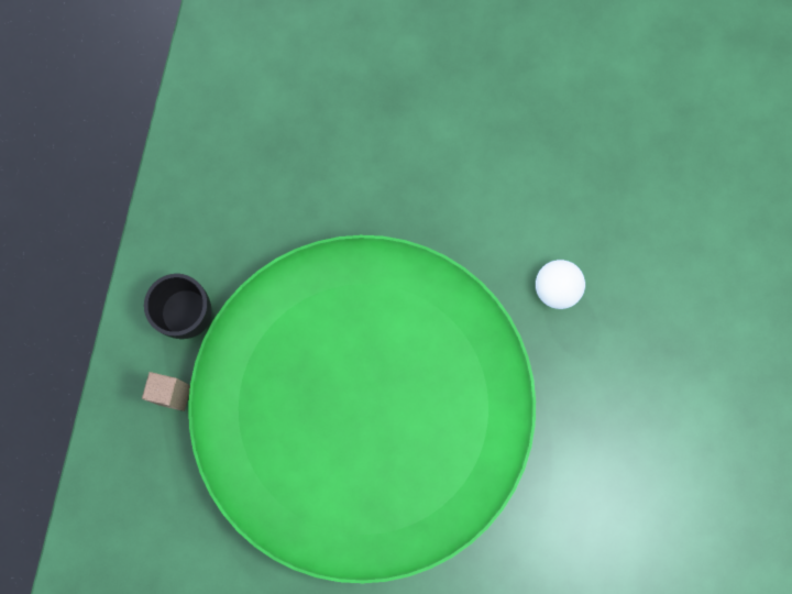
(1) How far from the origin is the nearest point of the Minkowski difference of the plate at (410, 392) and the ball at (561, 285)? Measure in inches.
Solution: 1.2 inches
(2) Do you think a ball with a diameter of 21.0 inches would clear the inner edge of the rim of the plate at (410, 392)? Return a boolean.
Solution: False
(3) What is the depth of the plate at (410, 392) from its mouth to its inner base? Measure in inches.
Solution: 1.0 inches
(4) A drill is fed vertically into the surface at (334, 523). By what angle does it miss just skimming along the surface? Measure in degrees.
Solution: 90 deg
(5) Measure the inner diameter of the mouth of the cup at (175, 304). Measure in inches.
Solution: 1.7 inches
